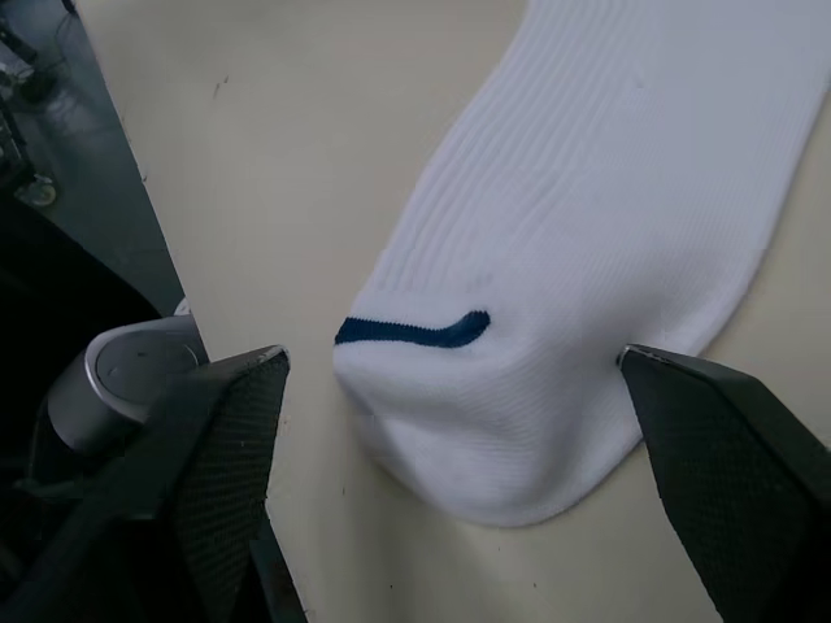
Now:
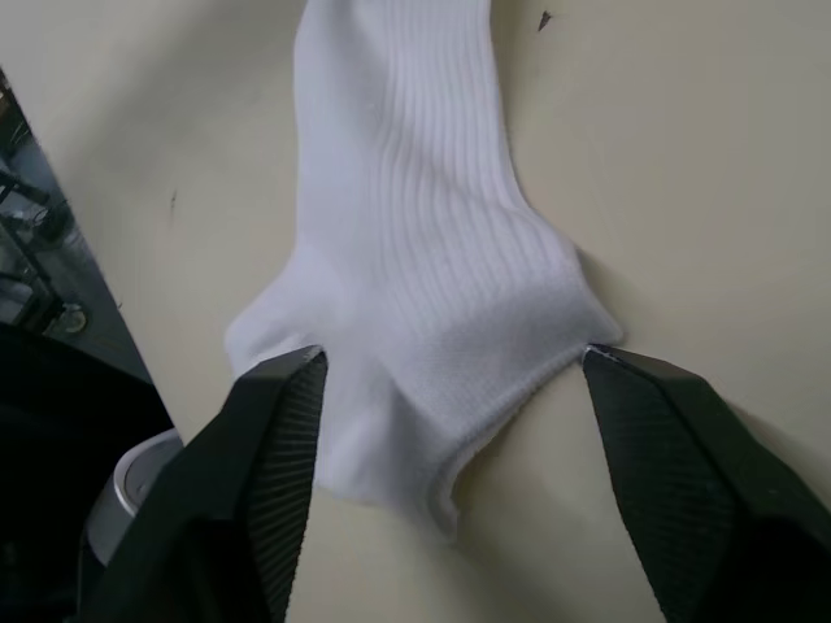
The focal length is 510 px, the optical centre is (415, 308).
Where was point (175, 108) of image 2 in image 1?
out of view
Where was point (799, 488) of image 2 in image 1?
on the gripper
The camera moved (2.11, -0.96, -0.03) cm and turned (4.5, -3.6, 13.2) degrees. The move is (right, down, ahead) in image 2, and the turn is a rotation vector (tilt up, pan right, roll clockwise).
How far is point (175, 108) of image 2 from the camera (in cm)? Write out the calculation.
Same point in image 1: out of view, so can't triangulate
Estimated depth: about 25.6 cm
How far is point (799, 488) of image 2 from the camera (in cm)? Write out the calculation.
Same point in image 1: it moves with the camera, so can't triangulate
Estimated depth: about 6.0 cm
